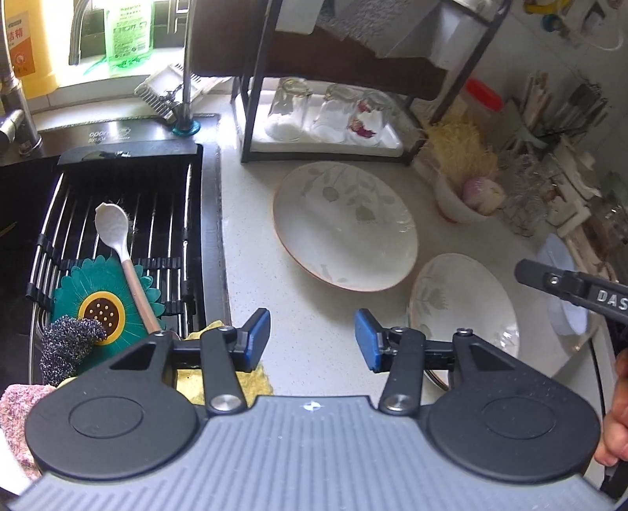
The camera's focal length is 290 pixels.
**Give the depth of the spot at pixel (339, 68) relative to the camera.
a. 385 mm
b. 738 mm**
a. 385 mm

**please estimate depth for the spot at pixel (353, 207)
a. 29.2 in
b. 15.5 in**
b. 15.5 in

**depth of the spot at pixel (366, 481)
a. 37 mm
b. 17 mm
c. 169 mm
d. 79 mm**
a. 37 mm

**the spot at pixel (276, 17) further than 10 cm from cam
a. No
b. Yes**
b. Yes

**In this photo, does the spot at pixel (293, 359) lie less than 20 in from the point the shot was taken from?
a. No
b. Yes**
b. Yes

